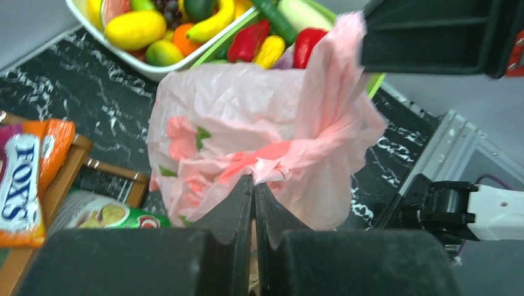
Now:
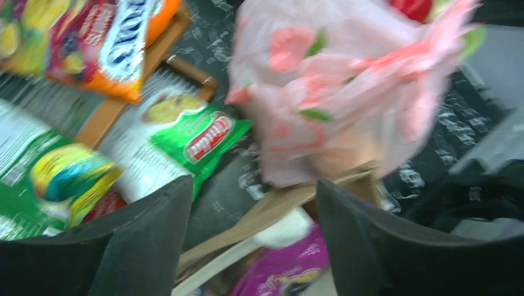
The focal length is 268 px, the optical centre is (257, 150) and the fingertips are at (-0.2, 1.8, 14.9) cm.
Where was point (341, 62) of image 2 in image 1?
[209, 164]
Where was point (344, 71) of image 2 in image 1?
[215, 171]
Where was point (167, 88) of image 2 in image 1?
[87, 206]
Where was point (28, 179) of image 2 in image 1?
out of view
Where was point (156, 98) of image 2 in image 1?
[77, 220]
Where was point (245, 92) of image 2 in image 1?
[155, 183]
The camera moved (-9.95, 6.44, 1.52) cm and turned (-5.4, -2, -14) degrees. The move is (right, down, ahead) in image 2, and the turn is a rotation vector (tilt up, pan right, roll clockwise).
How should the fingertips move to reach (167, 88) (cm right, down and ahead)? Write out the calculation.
Match in image 1: (87, 206)
Lens distortion: small
Without the rotation = (87, 206) rotated by (5.4, 2, 14) degrees = (96, 139)
Shift in x = 96 - 167 = -71 px
Pixels from centre = 96 - 257 = -161 px
Depth = (focal length * move right - pixels from centre * move ahead) / shift = (268 * (-9.95) - (-161) * 1.52) / (-71) = (-2666.6 - (-244.72)) / (-71) = -2421.88 / (-71) = 34.1 cm
Right of the camera = (x - centre x) * depth / focal length = (167 - 257) * 34.1 / 268 = -11.5 cm
Down from the camera = (y - centre y) * depth / focal length = (88 - 150) * 34.1 / 268 = -7.9 cm
Offset = (right, down, depth) - fingertips = (-11.5, -7.9, 34.1) - (-0.2, 1.8, 14.9) = (-11.3, -9.7, 19.2) cm
Between the fingers? no
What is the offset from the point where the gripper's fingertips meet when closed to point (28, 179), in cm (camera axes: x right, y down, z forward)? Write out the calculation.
Match in image 1: out of view, so can't triangulate
Estimated depth ≈ 21.4 cm
Right of the camera ≈ -18.6 cm
Down from the camera ≈ 2.4 cm
Offset = (right, down, depth) - fingertips = (-18.6, 2.4, 21.4) - (-0.2, 1.8, 14.9) = (-18.4, 0.6, 6.5) cm
Between the fingers? no
